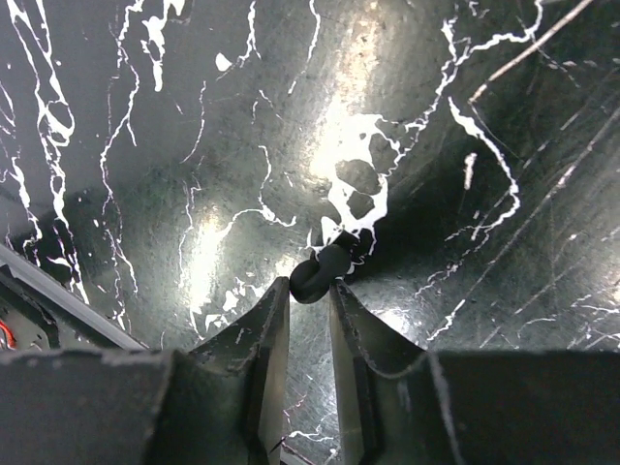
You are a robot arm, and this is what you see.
Tell me the distance from the viewpoint to the spot at pixel column 50, row 179. Measure in m. Reply in plain English.
From the viewpoint of this photo, the spot at pixel column 50, row 179 is 0.214m away.

Work out how far the spot at pixel column 439, row 95 is from the camera's viewpoint. Measure in m. Reply in plain English.
Judging by eye, the spot at pixel column 439, row 95 is 0.107m from the camera.

Which of the spot at pixel column 140, row 180 or the spot at pixel column 303, row 290 is the shorter distance from the camera? Reply in plain English.
Looking at the spot at pixel column 140, row 180 and the spot at pixel column 303, row 290, what sits nearer the lens is the spot at pixel column 303, row 290.

The spot at pixel column 334, row 434 and the spot at pixel column 231, row 289: distance, in m? Reply in plain English.
A straight line from the spot at pixel column 334, row 434 to the spot at pixel column 231, row 289 would be 0.097m long.

Between the spot at pixel column 140, row 180 and the spot at pixel column 303, row 290, how far is it, in m? Reply in plain English.
The estimated distance from the spot at pixel column 140, row 180 to the spot at pixel column 303, row 290 is 0.098m.

is the camera less than 0.1m away from the spot at pixel column 334, row 434
Yes or no?
No

Give an estimate of the distance between the spot at pixel column 50, row 179 and the spot at pixel column 78, row 154. Measure in m. Reply in plain English.
distance from the spot at pixel column 50, row 179 to the spot at pixel column 78, row 154 is roughly 0.038m

